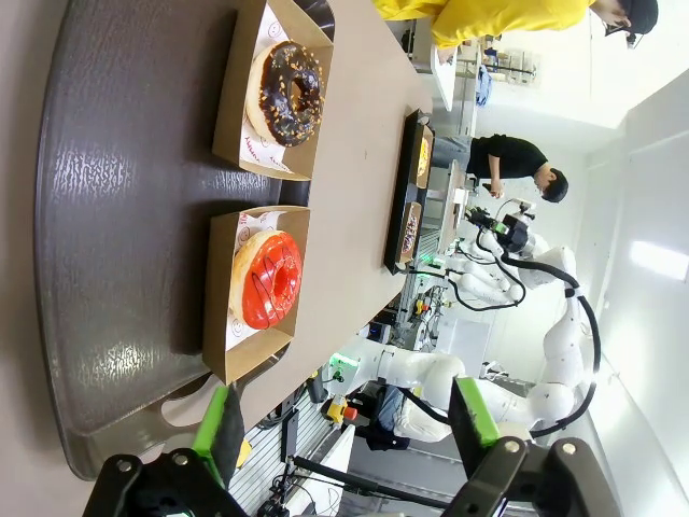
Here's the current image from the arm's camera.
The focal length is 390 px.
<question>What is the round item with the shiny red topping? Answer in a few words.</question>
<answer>A red glazed donut</answer>
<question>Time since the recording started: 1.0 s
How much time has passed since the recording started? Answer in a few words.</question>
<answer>1.0 s</answer>
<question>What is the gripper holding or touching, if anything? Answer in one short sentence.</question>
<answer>The gripper is not holding anything.</answer>
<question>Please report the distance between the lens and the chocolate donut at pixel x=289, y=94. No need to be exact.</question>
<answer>0.29 meters</answer>
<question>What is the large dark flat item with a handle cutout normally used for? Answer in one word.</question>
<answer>Carrying</answer>
